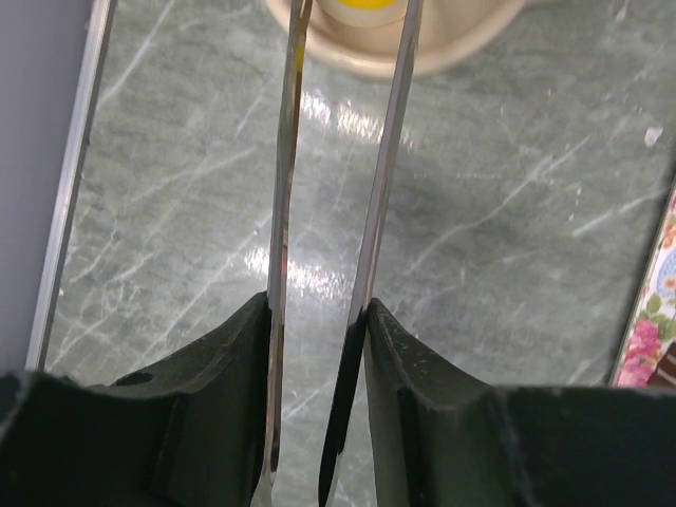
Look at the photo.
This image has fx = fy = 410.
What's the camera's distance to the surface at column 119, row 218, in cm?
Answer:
The depth is 28.0 cm.
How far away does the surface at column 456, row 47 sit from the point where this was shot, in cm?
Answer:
That's 22.2 cm.
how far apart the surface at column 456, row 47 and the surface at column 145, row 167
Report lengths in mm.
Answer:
That's roughly 205 mm.
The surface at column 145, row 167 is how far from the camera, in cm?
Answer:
Close to 27.1 cm.
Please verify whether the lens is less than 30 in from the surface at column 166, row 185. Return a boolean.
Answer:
True
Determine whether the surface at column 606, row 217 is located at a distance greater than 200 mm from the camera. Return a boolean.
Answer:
True
